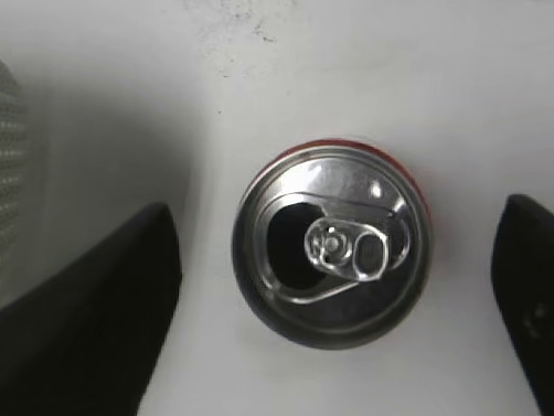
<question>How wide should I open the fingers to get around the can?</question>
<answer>About 5.3cm.</answer>
